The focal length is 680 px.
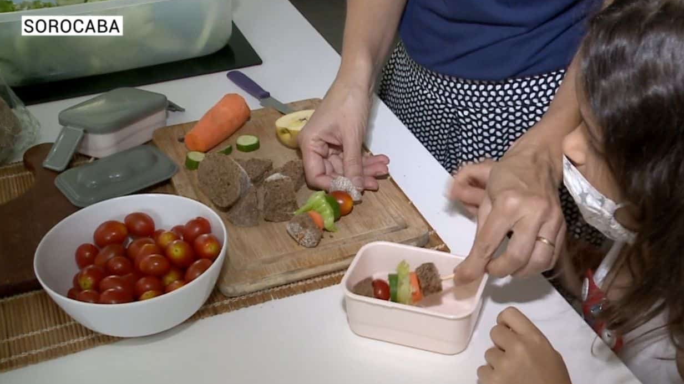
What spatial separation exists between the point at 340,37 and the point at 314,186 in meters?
2.55

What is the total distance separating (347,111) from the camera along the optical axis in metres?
1.24

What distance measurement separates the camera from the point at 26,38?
1.34 metres

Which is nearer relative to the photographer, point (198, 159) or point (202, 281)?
point (202, 281)

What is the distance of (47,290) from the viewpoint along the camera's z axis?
84cm

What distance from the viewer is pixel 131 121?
1.21 metres

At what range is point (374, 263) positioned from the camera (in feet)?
3.16

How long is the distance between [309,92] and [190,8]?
0.31 m

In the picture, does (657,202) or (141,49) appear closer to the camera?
(657,202)

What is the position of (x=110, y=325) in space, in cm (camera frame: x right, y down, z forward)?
(-29, 17, 85)

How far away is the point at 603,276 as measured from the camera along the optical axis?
1184 millimetres

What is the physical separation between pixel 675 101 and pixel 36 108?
1179 millimetres

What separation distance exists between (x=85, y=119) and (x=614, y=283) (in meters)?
0.96

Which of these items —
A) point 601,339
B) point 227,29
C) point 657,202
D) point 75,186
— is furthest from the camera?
point 227,29

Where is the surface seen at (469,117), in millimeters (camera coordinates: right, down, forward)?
(259, -152, 1372)

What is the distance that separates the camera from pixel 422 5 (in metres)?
1.37

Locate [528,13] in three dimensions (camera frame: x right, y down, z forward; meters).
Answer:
(0.34, -0.33, 1.25)

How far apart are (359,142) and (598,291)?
0.49m

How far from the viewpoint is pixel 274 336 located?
910mm

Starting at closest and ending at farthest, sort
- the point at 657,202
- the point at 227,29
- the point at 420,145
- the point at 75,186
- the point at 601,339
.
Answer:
1. the point at 657,202
2. the point at 601,339
3. the point at 75,186
4. the point at 420,145
5. the point at 227,29

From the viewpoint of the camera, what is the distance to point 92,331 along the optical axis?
90 centimetres

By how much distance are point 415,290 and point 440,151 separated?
24.1 inches

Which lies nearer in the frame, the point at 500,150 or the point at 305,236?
the point at 305,236
